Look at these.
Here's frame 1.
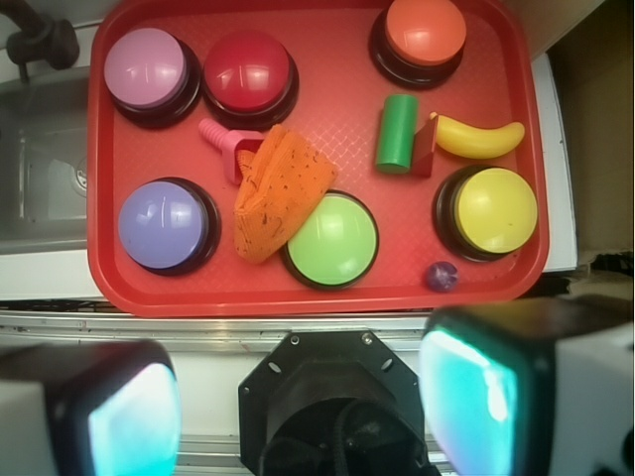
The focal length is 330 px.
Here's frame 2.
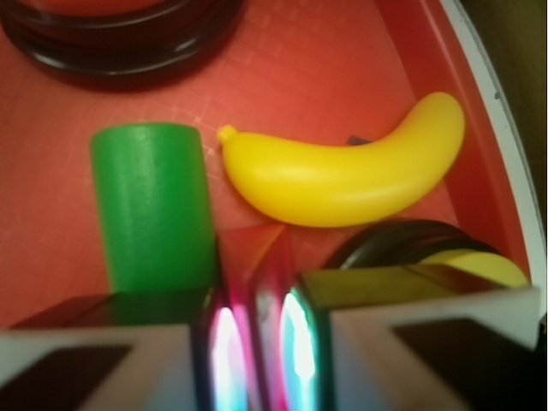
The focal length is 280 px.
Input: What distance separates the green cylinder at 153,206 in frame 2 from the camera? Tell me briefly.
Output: 0.069 m, roughly.
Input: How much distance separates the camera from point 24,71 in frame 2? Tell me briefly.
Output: That's 0.084 m.
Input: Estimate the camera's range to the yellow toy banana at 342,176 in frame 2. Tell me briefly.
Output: Depth: 0.085 m.
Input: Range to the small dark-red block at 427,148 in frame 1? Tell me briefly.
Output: Roughly 0.259 m.
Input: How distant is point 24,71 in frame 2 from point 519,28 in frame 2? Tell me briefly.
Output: 0.217 m
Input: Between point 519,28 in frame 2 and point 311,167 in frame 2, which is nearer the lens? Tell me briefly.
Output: Point 311,167 in frame 2 is closest.
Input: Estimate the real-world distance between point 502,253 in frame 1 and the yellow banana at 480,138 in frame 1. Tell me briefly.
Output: Somewhere around 0.101 m.
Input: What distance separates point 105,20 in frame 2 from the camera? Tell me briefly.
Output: The depth is 0.066 m.
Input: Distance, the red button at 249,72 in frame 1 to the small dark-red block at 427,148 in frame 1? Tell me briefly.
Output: It comes to 0.156 m.
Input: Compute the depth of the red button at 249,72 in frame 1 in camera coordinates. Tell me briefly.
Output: The red button at 249,72 in frame 1 sits about 0.262 m away.
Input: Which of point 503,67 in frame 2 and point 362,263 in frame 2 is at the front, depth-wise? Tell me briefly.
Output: It looks like point 362,263 in frame 2 is nearer.
